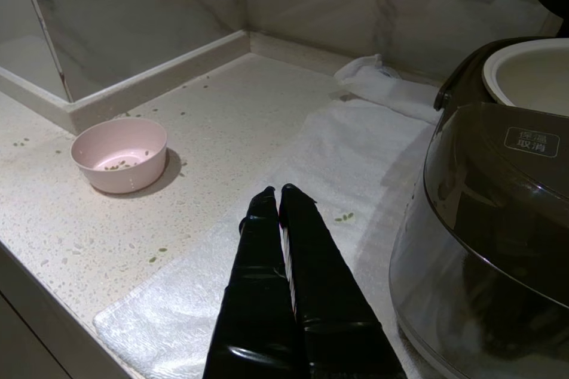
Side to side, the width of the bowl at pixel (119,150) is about 0.119 m.
